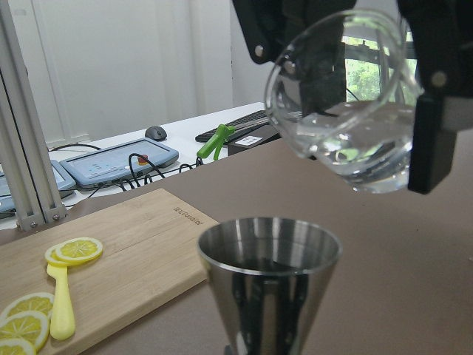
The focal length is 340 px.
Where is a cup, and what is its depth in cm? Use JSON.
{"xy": [342, 92], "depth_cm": 14.8}
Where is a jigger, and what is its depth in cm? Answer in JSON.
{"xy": [270, 265], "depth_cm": 13.2}
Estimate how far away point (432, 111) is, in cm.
13.3
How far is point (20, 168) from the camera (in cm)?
50.5
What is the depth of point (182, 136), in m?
1.305
